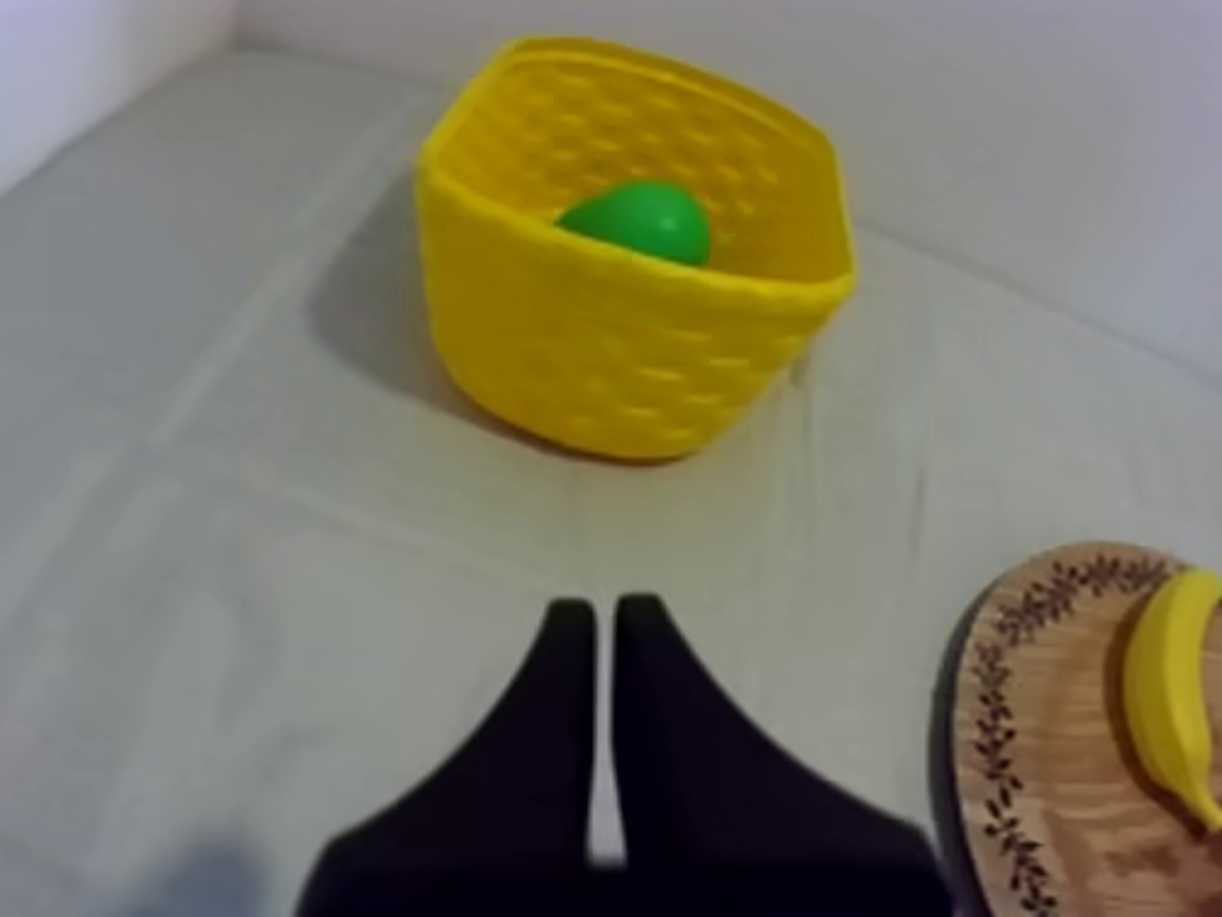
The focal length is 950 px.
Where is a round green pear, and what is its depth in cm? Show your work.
Pixel: (647, 218)
Edge pixels: (591, 198), (707, 233)
Size in the image = √((707 - 591)² + (233 - 198)²) = 121 px
Physical size ≈ 6.5 cm
Depth = focal length × physical size / size in the image = 950 × 6.5 / 121 = 51.0 cm
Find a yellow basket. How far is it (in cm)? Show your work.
Pixel: (618, 347)
Edge pixels: (417, 178), (817, 328)
Size in the image = √((817 - 417)² + (328 - 178)²) = 427 px
Physical size ≈ 17.5 cm
Depth = focal length × physical size / size in the image = 950 × 17.5 / 427 = 38.9 cm
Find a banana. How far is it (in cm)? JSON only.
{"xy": [1164, 706], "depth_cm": 36.5}
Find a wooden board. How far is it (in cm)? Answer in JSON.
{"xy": [1084, 847], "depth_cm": 33.5}
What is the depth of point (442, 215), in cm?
36.7
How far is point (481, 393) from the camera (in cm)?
42.8
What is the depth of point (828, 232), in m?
0.438
